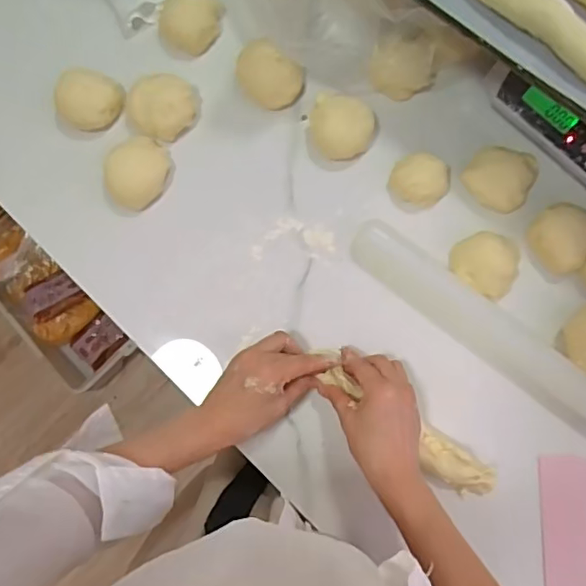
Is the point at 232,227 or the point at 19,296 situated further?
the point at 19,296

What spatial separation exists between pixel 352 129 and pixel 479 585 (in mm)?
418

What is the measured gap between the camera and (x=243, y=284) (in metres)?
0.583

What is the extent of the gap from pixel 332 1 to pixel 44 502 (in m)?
0.535

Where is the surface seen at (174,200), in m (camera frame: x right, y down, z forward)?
(-0.127, -0.099, 0.590)

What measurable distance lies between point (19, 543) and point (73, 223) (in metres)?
0.357

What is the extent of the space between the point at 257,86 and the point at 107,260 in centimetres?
24.4

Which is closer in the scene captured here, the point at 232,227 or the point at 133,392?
the point at 232,227

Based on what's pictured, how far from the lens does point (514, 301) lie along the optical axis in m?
0.561

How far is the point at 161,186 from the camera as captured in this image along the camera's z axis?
0.588 m

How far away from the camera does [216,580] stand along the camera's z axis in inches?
13.02

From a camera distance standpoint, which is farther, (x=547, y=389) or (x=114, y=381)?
(x=114, y=381)

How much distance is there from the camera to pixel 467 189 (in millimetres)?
562

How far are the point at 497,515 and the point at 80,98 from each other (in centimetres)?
59.8

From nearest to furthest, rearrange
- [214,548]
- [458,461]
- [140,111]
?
[214,548] → [458,461] → [140,111]

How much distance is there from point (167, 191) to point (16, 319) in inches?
36.96

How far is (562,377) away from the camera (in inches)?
21.48

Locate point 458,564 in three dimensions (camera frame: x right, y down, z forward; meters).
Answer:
(0.121, 0.198, 0.401)

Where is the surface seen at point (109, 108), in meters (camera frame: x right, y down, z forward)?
(-0.196, -0.198, 0.589)

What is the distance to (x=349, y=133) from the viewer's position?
56.3 cm

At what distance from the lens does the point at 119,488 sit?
404 mm

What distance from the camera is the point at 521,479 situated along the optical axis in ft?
1.781

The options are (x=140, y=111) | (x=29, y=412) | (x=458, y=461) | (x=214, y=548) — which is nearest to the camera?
(x=214, y=548)
